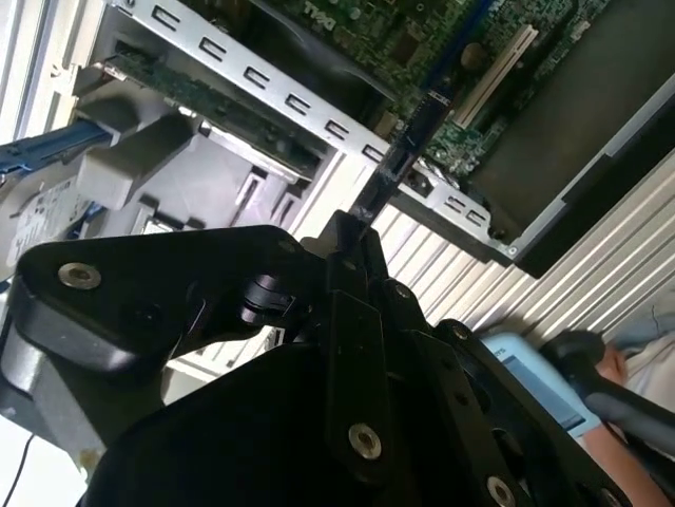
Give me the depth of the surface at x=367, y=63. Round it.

33 centimetres

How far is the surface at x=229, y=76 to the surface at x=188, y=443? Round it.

17 centimetres

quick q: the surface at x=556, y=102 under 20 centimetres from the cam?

no

